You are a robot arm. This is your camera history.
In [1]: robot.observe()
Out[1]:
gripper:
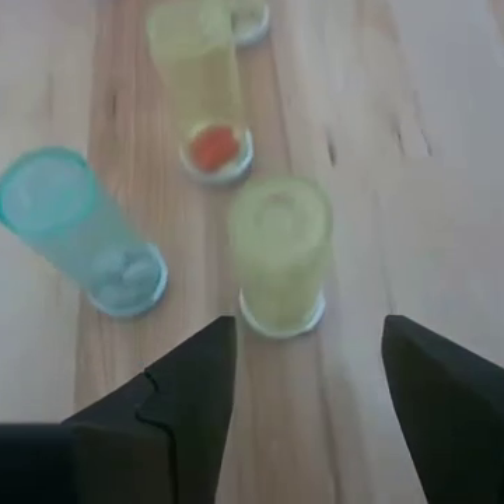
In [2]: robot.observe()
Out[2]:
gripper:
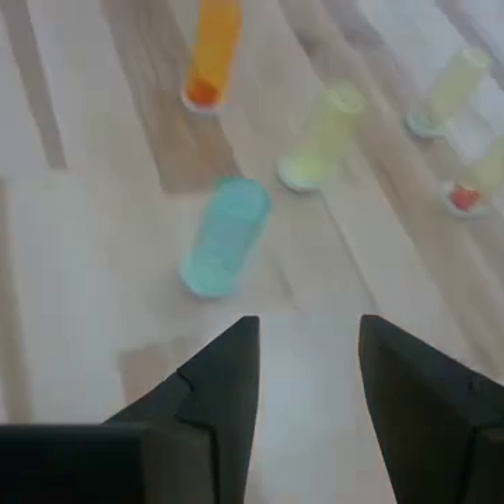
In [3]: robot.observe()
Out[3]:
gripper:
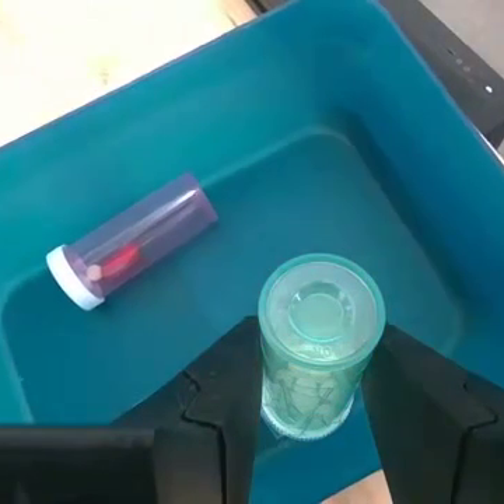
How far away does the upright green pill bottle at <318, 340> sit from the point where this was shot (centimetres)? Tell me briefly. About 7.8 cm from the camera.
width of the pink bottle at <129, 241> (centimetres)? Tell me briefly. Close to 2.3 cm.
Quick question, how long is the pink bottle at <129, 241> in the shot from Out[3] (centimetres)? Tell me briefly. close to 6.3 cm
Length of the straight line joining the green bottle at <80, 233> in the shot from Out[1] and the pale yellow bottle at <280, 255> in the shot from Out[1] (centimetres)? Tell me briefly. Around 4.5 cm.
